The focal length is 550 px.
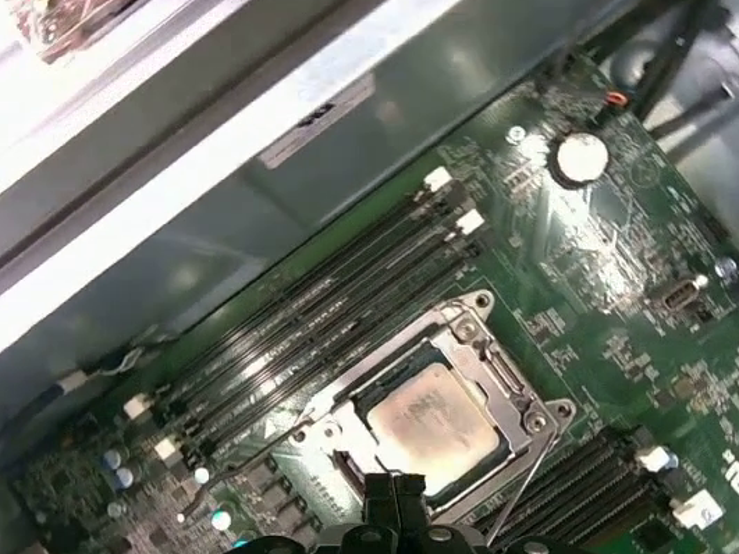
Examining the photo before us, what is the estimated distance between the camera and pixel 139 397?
0.695 feet

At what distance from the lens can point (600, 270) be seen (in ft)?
0.744

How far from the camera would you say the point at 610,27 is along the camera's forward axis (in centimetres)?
24.2

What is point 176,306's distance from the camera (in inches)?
7.63

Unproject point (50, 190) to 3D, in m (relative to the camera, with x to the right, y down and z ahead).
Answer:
(-0.047, -0.013, 0.081)

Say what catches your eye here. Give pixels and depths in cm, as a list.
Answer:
- thin lever [528, 480]: 22.4 cm

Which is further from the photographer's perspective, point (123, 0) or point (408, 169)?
point (123, 0)

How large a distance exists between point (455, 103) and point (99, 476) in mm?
209

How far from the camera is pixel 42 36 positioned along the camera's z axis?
250 mm

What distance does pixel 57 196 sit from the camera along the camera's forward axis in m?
0.081

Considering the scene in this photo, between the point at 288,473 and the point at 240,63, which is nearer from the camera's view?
the point at 240,63

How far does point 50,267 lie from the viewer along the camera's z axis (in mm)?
81

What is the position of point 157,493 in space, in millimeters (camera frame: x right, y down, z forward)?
(-89, 91, 229)

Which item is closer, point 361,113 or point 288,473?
point 361,113

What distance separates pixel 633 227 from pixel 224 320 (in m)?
0.173

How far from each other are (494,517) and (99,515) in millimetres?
166

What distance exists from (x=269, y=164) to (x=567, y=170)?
0.142m

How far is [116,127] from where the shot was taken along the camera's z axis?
8.1 cm
